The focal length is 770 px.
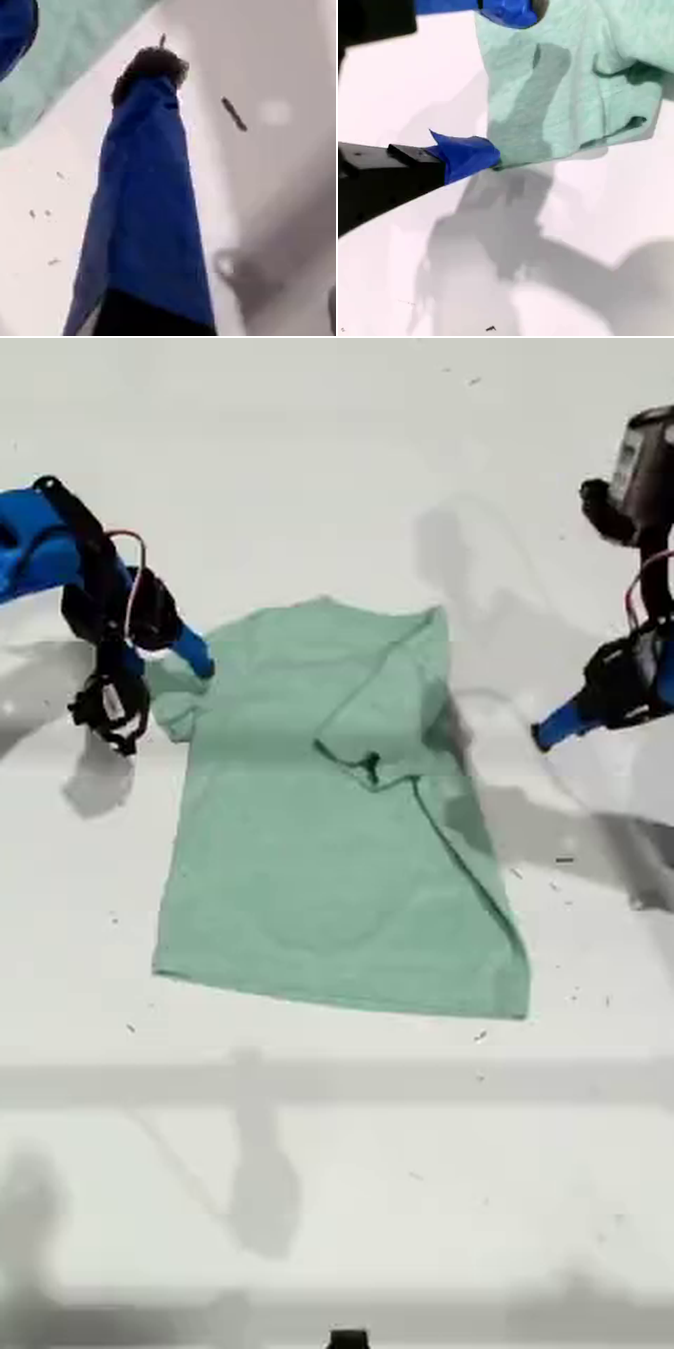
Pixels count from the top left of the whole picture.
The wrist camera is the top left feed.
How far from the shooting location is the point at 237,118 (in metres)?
0.32

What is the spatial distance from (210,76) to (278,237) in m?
0.07

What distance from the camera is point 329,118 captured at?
1.010ft

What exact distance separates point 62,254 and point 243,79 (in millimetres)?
126

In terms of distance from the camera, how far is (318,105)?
1.008ft

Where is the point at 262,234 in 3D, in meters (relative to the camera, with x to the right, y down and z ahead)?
(0.040, 0.028, 0.332)

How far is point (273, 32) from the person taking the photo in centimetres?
30.2

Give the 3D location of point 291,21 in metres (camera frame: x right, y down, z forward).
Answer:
(0.047, -0.057, 0.299)

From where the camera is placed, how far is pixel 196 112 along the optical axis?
323 millimetres

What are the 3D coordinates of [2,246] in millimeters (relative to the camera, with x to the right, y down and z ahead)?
(-82, 39, 379)

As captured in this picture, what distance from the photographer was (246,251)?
13.26 inches

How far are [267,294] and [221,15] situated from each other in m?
0.12

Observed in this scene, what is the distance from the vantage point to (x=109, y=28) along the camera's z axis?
32.2cm

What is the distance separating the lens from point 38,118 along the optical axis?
349 millimetres

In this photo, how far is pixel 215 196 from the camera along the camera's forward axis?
0.33 metres
